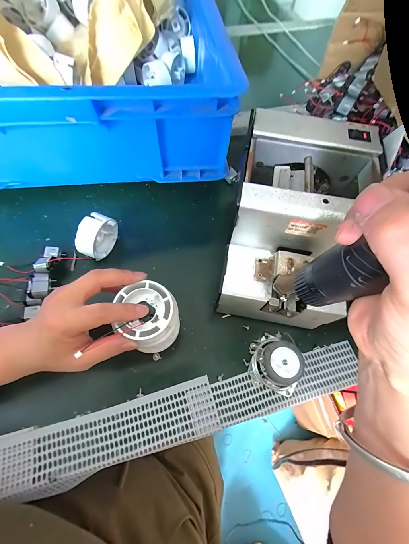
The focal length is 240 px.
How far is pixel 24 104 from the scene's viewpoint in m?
0.219

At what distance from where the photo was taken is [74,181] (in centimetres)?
33.3

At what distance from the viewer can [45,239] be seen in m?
0.322

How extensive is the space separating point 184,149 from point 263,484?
0.996 m

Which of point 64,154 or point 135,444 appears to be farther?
point 64,154

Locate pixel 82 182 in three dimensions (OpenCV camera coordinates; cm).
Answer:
(-17.3, -12.7, 33.6)

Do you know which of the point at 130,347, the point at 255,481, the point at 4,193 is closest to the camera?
the point at 130,347

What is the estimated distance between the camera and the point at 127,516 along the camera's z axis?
259 millimetres

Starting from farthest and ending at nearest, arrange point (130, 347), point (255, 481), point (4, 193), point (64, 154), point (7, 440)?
point (255, 481) > point (4, 193) > point (64, 154) > point (7, 440) > point (130, 347)

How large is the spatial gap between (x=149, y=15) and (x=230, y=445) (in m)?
1.126

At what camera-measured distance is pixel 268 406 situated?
0.861 feet

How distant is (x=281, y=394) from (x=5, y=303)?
0.342 m

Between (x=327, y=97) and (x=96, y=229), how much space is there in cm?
34.9

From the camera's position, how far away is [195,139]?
27.8cm

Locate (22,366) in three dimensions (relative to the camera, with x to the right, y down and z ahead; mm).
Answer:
(-160, 83, 208)

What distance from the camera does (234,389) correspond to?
26.7 cm

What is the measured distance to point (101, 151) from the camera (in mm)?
288

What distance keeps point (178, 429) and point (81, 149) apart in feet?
1.113

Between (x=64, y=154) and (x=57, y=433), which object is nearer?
(x=57, y=433)

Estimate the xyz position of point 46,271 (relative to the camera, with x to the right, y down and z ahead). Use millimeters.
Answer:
(-191, -1, 288)

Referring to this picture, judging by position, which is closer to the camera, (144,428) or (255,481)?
(144,428)

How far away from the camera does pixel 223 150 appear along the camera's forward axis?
299 millimetres

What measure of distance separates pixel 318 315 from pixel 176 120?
25.1 cm
